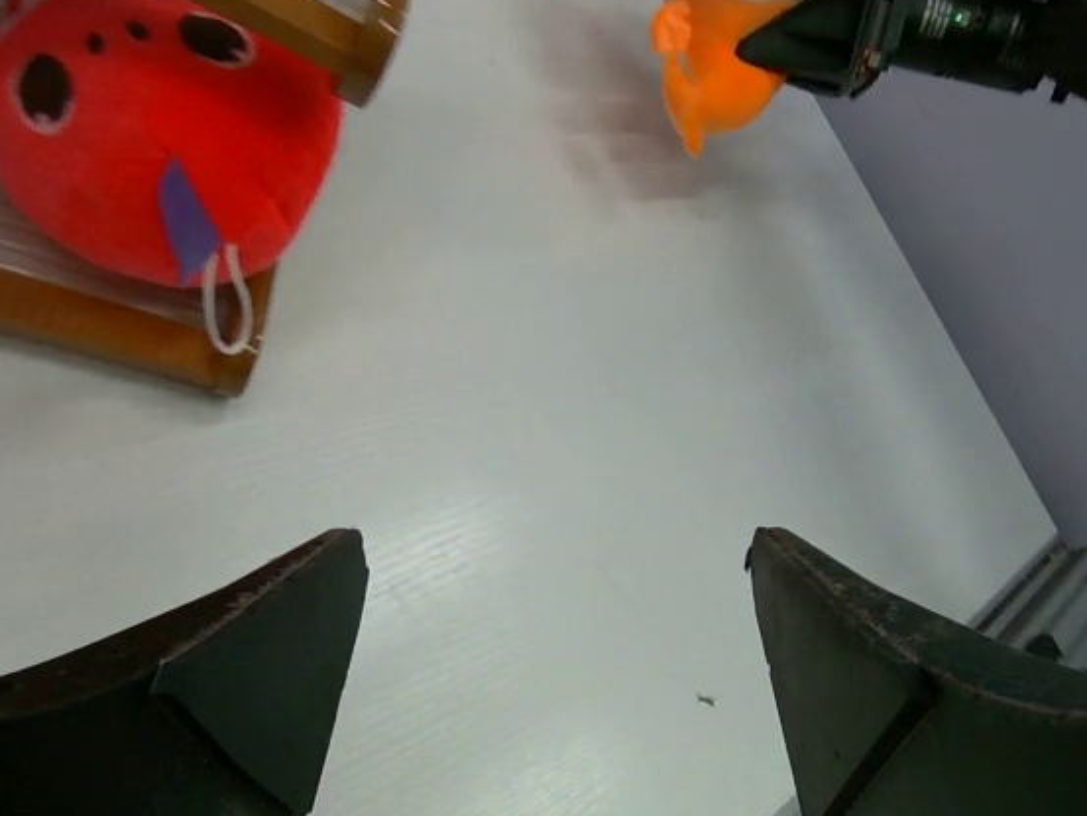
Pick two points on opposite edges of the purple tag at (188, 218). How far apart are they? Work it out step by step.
True size ≈ 3.3 cm
Opposite edges: (171, 161), (203, 266)
Size in the image = sqrt((203 - 171)^2 + (266 - 161)^2) = 110 px
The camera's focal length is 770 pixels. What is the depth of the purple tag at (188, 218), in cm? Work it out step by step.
Depth = focal length * true size / size in the image = 770 * 3.3 / 110 = 23.1 cm
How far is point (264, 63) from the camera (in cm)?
25.5
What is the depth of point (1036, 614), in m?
0.667
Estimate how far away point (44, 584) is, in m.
0.263
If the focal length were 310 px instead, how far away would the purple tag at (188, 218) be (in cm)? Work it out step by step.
Depth = focal length * true size / size in the image = 310 * 3.3 / 110 = 9.3 cm
